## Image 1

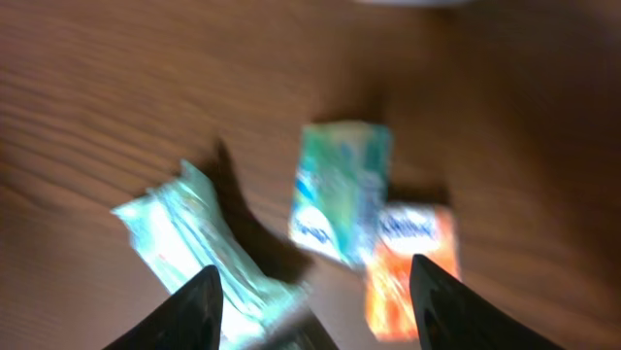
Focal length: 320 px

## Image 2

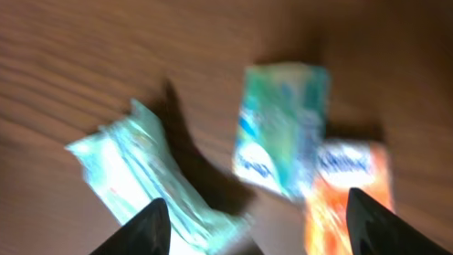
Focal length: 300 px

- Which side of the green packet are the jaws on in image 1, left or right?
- Right
